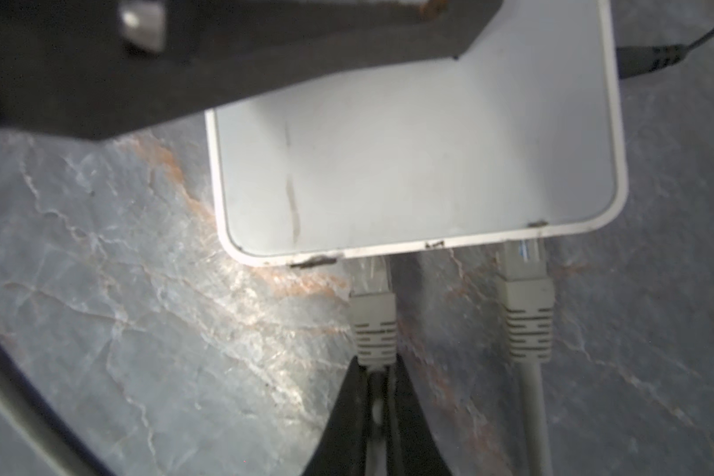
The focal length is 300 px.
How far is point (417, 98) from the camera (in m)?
0.076
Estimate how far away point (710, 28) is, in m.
0.092
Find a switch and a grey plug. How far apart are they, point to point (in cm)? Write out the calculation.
Switch: at (414, 153), depth ≈ 7.7 cm
Grey plug: at (372, 309), depth ≈ 8.3 cm
Offset across the image ≈ 4.1 cm
Depth offset = 8.3 − 7.7 = 0.6 cm
Straight-line distance = √(offset across the image² + depth offset²) = √(4.1² + 0.6²) = 4.1 cm
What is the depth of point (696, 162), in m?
0.092
